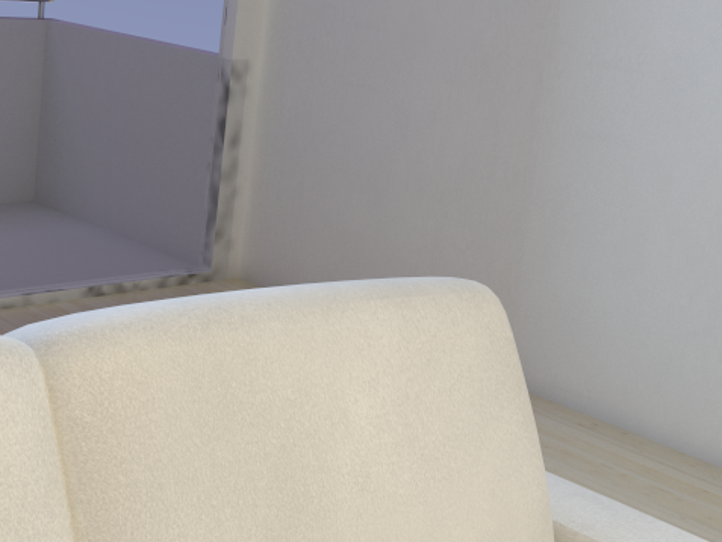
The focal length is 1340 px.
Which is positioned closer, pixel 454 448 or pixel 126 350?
pixel 126 350

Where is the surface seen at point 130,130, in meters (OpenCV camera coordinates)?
(-0.74, -0.45, 4.25)

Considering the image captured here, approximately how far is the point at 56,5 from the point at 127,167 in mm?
607

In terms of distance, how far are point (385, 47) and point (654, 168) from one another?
991mm

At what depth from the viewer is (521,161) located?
3852 mm

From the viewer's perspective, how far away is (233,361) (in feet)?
4.22

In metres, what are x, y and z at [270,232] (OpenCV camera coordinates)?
(-0.31, -0.13, 4.60)

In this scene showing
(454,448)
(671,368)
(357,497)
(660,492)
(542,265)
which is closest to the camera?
(357,497)

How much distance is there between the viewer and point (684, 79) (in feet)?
11.4

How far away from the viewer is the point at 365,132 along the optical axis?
4.25 meters

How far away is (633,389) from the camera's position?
3.69 meters

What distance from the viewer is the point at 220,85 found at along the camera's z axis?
177 inches

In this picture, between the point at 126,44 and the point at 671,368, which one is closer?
the point at 671,368

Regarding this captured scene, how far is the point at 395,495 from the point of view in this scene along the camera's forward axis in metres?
1.40

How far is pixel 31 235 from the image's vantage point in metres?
4.08

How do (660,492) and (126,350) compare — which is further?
(660,492)

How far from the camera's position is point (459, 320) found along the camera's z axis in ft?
5.07

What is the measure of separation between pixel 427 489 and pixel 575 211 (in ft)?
7.85

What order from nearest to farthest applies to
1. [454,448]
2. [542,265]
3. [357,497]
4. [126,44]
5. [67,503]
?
[67,503] < [357,497] < [454,448] < [542,265] < [126,44]

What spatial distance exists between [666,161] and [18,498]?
106 inches

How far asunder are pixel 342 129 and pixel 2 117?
42.9 inches

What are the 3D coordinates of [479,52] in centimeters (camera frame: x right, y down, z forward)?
(34, -63, 391)

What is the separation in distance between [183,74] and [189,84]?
1.6 inches
